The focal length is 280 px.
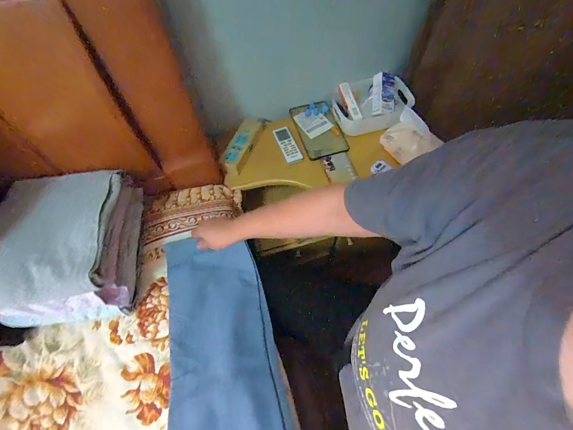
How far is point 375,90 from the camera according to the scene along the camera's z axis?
0.772 meters

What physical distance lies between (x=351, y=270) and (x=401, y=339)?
315 mm

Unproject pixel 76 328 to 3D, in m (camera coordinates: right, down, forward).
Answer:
(-0.413, 0.222, 0.551)

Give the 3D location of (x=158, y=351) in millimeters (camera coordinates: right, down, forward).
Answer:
(-243, 259, 531)

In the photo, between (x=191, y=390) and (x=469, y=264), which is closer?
(x=469, y=264)

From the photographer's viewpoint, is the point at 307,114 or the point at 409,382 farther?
the point at 307,114

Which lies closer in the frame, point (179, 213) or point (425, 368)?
point (425, 368)

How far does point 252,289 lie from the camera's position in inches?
22.65

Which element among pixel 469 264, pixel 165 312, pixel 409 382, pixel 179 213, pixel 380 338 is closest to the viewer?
pixel 469 264

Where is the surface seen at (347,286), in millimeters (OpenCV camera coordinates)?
(127, 148, 580)

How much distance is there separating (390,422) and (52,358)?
2.018 ft

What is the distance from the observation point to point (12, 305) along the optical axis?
438 mm

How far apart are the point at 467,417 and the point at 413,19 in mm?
868

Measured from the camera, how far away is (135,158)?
60.2 cm

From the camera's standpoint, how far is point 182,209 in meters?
0.658

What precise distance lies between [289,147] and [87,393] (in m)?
0.681

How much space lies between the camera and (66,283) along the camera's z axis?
43.2 centimetres

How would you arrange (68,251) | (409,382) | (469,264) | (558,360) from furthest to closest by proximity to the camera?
(68,251), (409,382), (469,264), (558,360)

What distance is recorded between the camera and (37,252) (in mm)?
447

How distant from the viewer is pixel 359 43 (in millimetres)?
805

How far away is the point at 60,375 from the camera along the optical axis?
0.524 metres

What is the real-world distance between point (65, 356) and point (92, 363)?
2.27 inches

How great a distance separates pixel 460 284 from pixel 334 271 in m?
0.361
